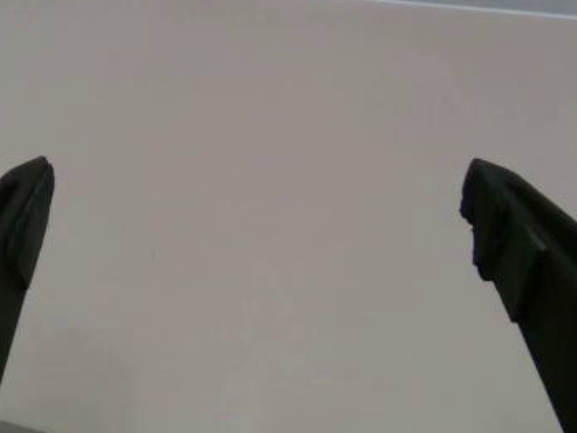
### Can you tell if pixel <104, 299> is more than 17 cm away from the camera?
yes

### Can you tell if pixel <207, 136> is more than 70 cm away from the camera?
no

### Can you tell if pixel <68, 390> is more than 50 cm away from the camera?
no

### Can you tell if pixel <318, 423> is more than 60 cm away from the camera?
no

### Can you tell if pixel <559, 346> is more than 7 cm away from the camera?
yes

